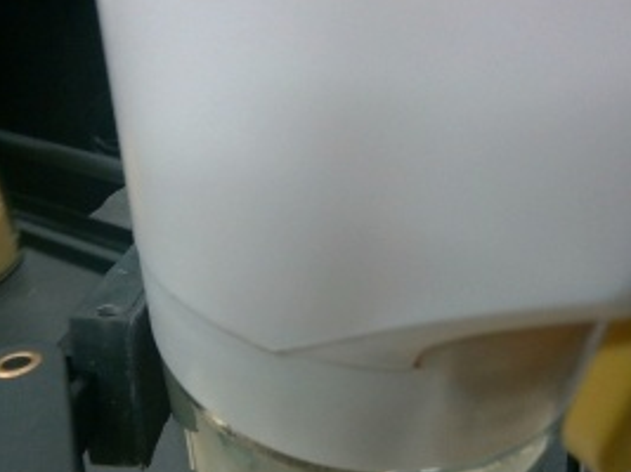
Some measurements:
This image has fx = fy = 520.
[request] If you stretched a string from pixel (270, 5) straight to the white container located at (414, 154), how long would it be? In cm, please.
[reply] around 1.7 cm
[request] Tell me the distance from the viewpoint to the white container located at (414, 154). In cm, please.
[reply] around 4.5 cm
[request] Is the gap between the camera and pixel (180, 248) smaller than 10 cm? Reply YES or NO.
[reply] YES
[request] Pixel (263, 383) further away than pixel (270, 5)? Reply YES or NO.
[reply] YES
